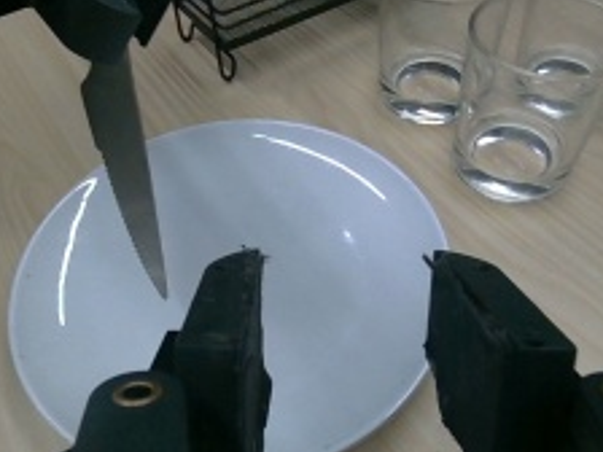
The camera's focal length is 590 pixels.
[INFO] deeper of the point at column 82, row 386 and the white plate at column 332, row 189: The white plate at column 332, row 189.
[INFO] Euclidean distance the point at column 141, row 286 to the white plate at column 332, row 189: 0.111 metres.
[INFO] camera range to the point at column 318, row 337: 0.265 metres.
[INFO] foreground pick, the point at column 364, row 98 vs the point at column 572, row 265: The point at column 572, row 265.
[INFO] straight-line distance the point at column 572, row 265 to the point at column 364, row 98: 0.166 metres.
